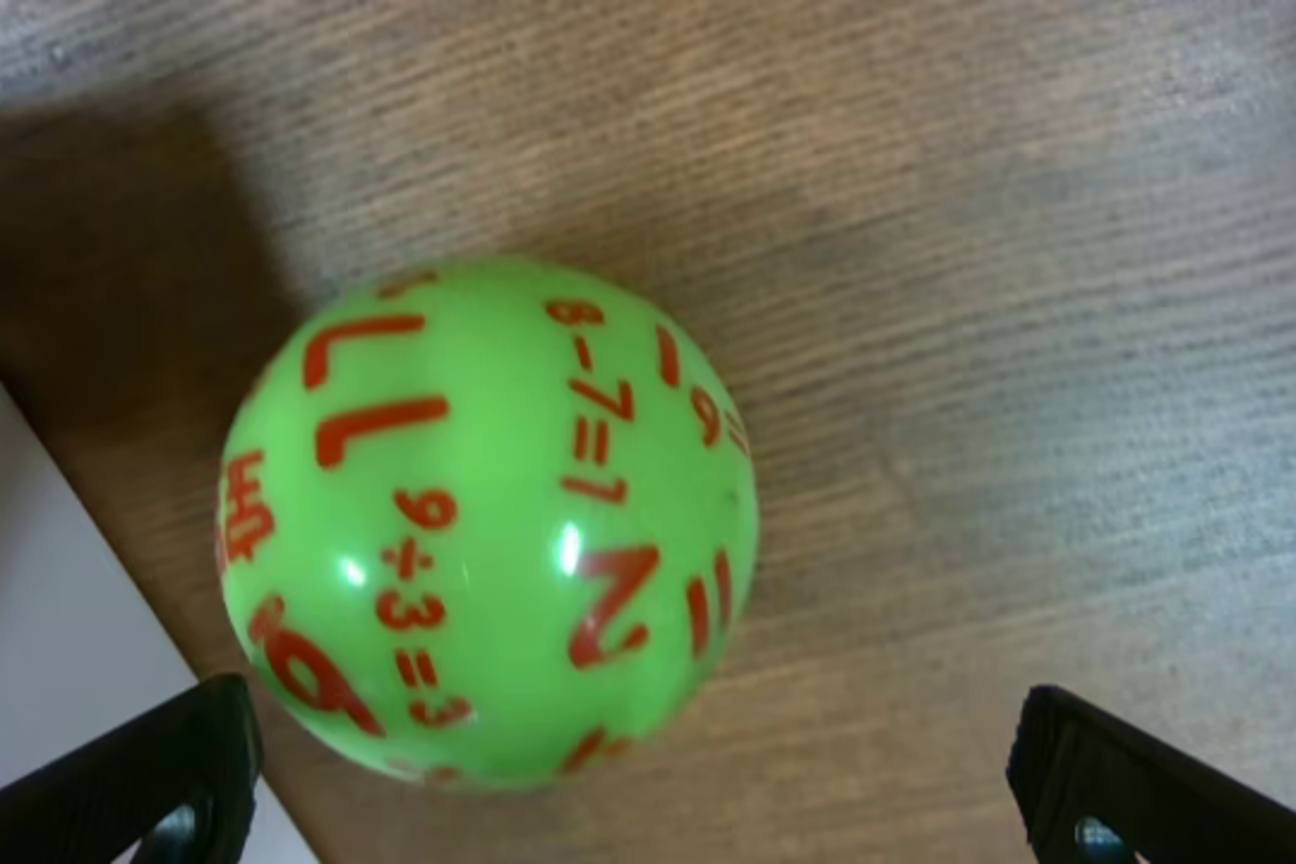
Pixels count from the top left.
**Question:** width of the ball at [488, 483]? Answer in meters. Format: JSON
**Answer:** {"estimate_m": 0.059}

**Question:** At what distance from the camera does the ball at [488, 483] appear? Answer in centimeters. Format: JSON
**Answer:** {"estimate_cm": 7.2}

